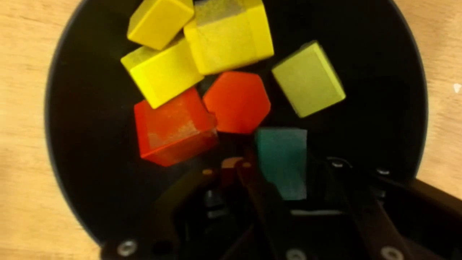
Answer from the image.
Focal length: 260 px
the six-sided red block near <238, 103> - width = 3.1 cm.
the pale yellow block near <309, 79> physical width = 2.8 cm.
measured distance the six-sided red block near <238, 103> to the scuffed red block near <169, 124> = 3.8 cm.
